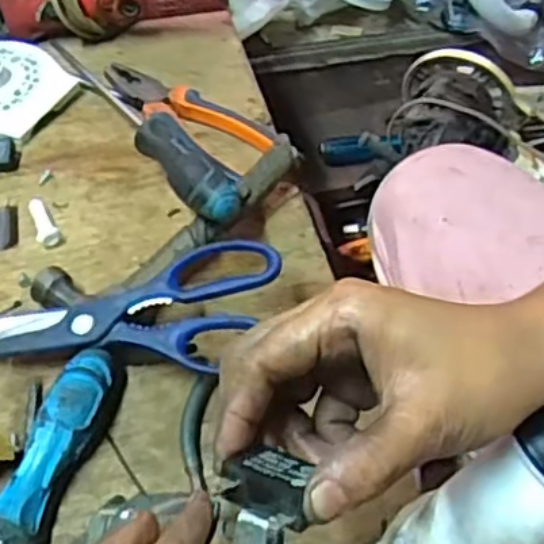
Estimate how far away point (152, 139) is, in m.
0.620
